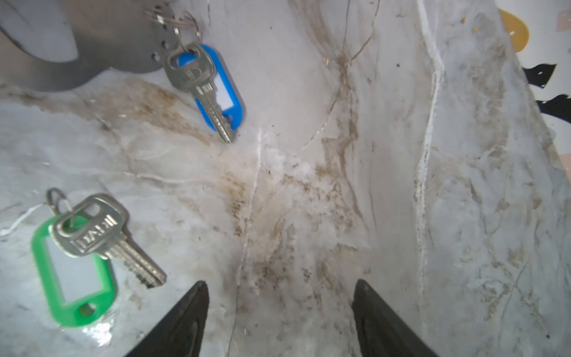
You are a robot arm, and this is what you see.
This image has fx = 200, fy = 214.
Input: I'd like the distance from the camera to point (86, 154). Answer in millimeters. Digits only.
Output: 98
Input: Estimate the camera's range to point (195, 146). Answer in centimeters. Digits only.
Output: 11.3
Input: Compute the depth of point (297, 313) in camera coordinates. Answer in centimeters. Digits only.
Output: 12.8
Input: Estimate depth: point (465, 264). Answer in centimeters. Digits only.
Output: 17.7
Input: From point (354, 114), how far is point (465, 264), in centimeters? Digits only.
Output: 16.2
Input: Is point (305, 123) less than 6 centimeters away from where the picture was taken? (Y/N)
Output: N
